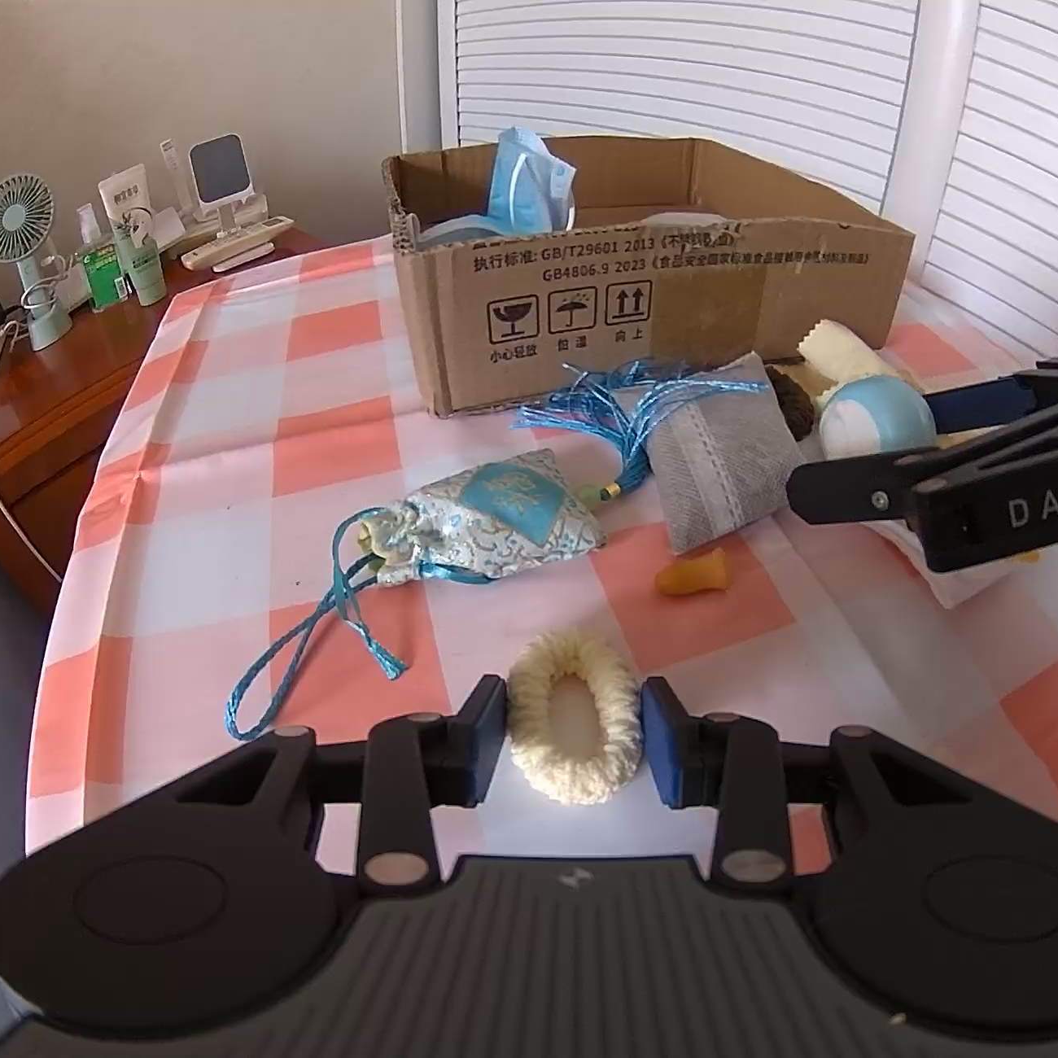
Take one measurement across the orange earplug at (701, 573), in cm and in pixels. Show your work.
Actual span ≈ 2.5 cm
Edge pixels: (654, 585), (730, 566)
Apparent span = √((730 − 654)² + (585 − 566)²) = 78 px
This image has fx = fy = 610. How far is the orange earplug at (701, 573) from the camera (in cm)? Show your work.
Depth = focal length × actual span ÷ apparent span = 610 × 2.5 ÷ 78 = 19.6 cm
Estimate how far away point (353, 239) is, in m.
0.88
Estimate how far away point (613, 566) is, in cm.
19.9
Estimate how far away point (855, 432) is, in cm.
20.0
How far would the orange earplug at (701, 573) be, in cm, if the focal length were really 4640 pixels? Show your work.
Depth = focal length × actual span ÷ apparent span = 4640 × 2.5 ÷ 78 = 148.7 cm
